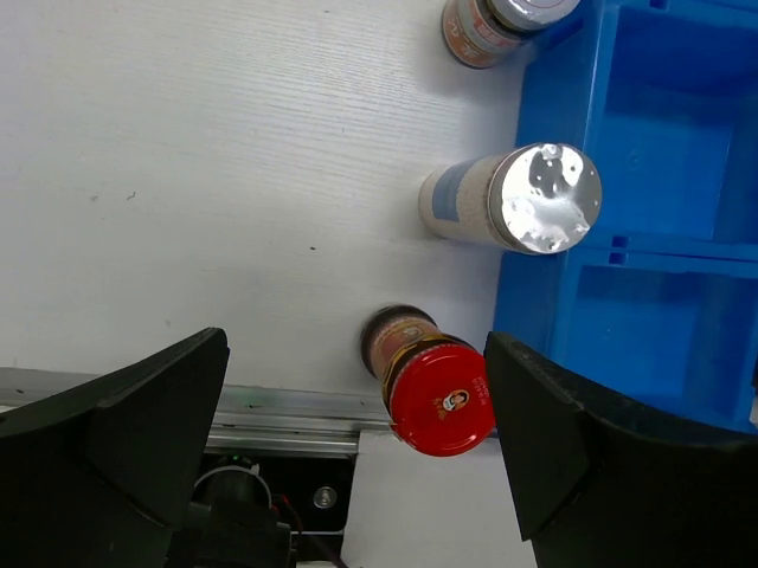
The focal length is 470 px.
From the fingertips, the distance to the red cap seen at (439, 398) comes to 12.7 cm.
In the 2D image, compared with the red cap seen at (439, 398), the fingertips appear higher.
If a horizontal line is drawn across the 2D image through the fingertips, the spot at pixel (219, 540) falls below it.
